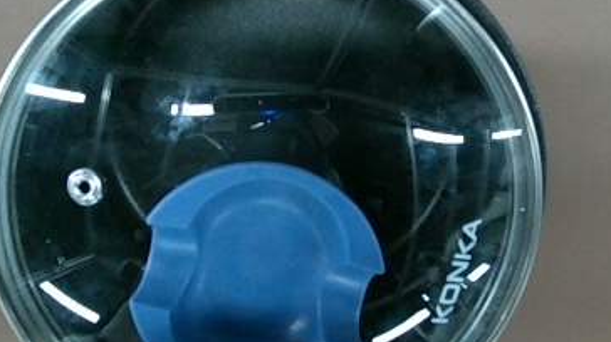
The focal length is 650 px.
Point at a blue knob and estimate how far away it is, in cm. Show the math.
Location: (266, 257)
Edge pixels: (150, 256), (359, 308)
Size in pixels = √((359 - 150)² + (308 - 256)²) = 215 px
True size ≈ 5.0 cm
Depth = focal length × true size / size in pixels = 650 × 5.0 / 215 = 15.1 cm
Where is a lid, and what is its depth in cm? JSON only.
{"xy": [262, 171], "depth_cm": 14.9}
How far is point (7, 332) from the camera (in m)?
0.300
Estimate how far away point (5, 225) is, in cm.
19.6
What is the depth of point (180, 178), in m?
0.185
